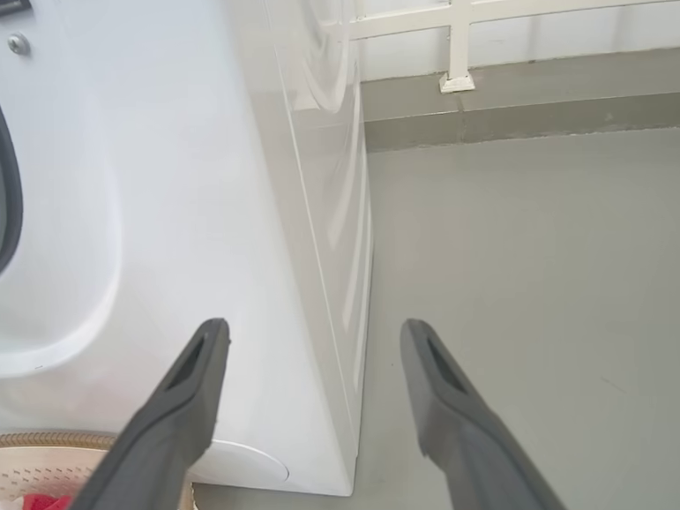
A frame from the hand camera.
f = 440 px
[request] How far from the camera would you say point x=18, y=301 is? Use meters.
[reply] 0.294 metres
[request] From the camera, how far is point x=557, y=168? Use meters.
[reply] 0.910 metres
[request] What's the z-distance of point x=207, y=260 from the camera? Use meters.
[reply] 0.226 metres
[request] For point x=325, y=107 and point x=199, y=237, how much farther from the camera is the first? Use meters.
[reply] 0.119 metres
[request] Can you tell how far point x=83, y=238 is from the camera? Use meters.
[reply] 0.247 metres
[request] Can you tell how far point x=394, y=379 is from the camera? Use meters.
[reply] 0.556 metres
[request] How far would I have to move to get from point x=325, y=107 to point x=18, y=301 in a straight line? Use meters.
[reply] 0.271 metres
